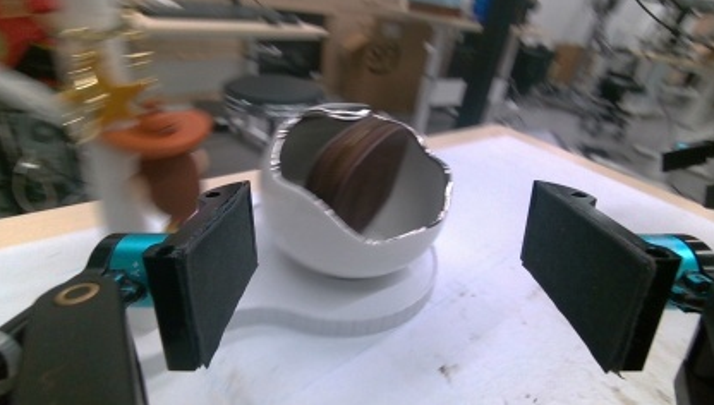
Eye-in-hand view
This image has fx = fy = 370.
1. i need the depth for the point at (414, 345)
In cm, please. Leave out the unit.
24.7
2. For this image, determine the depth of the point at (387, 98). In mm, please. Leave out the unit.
2744
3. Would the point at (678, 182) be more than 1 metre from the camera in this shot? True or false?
true
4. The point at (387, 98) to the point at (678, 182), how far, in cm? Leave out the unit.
200.1
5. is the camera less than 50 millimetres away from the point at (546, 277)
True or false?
false
